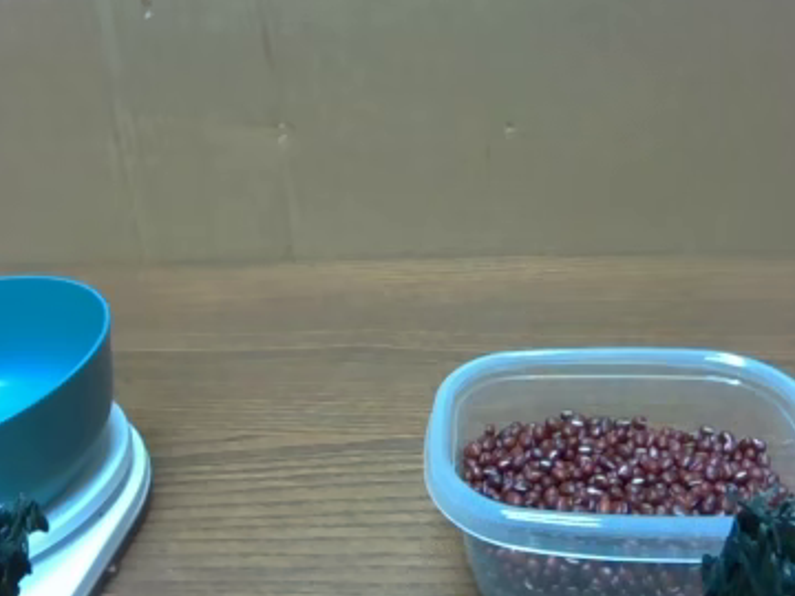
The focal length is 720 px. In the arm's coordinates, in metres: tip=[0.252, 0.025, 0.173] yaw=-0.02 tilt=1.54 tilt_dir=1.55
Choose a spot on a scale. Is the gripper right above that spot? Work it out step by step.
Scale: at (91, 517)
Going straight down, the gripper lands: below the picture
Offset right in the picture ≈ -0.145 m
Offset up in the picture ≈ 0.177 m
Picture right, in the arm's axes = (cos(yaw), sin(yaw)) = (cos(-0.02), sin(-0.02)) = (1.000, -0.020)
Picture up, in the arm's axes = (-sin(yaw), cos(yaw)) = (0.020, 1.000)
Move = offset right · picture right + offset up · picture up = -0.145 · (1.000, -0.020) + 0.177 · (0.020, 1.000) = (-0.141, 0.180) m
Goal = tip + move = (0.252, 0.025) + (-0.141, 0.180) = (0.111, 0.205) m
Length of the move = √((-0.141)² + 0.180²) = 0.229 m
Lined up (within 0.02 m)? 0.229 ≥ 0.02, so no
